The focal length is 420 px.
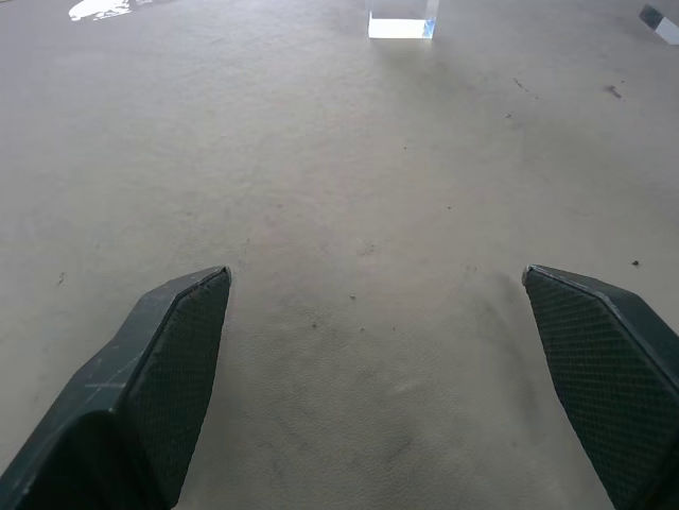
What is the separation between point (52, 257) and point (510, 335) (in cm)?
12.6

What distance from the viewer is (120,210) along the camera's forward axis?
0.13 meters

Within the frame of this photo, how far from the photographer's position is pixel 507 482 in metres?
0.09

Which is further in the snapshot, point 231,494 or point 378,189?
point 378,189

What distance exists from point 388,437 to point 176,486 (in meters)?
0.04

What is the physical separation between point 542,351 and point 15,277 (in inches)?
5.49

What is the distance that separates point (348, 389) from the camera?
0.10m

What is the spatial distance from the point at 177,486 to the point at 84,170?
0.365ft

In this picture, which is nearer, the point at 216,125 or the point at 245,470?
the point at 245,470

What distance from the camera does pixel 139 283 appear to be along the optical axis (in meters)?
0.11

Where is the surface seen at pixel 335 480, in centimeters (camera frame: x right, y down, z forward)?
(-0.1, 4.6, 8.6)

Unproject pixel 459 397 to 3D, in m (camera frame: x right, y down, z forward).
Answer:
(0.028, 0.032, 0.096)

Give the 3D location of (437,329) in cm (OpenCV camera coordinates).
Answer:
(2.5, 1.8, 10.5)

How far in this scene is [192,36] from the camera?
18.6cm

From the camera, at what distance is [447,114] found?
0.517ft

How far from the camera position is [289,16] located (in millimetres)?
199

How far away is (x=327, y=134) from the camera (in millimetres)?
148

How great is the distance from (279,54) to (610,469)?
18.1 centimetres

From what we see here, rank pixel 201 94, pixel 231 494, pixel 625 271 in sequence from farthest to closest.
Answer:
pixel 201 94, pixel 625 271, pixel 231 494

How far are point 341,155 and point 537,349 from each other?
85mm

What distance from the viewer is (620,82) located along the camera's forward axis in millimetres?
176

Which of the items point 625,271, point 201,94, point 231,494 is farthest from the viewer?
point 201,94

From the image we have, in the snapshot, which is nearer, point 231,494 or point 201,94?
point 231,494
